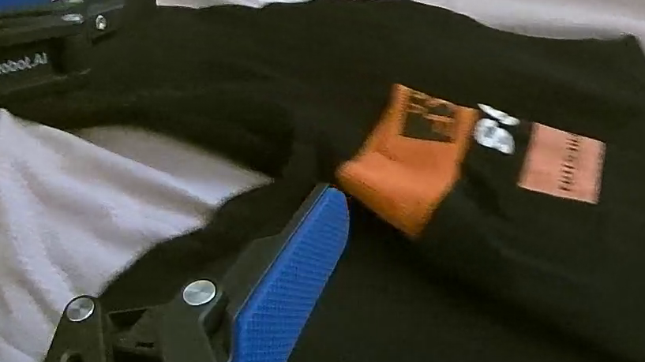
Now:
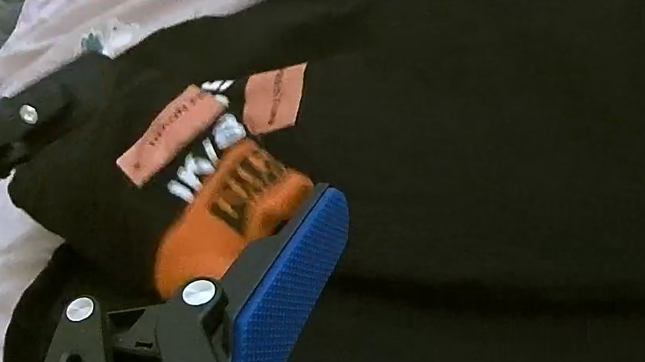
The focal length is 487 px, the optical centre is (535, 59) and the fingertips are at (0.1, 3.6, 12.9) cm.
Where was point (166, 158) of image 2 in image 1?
[434, 164]
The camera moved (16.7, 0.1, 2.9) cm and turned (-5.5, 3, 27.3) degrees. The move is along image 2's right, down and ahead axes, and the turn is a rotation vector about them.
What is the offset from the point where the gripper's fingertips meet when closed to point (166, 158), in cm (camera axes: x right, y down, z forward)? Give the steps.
Same point in image 1: (434, 164)
Lens distortion: too large to triangulate
Estimated depth ≈ 19.7 cm
Right of the camera ≈ -19.4 cm
Down from the camera ≈ 5.2 cm
Offset = (right, down, depth) − fingertips = (-19.4, 5.2, 19.7) − (0.1, 3.6, 12.9) = (-19.5, 1.6, 6.8) cm
If I closed now, would that point be between the fingertips? no
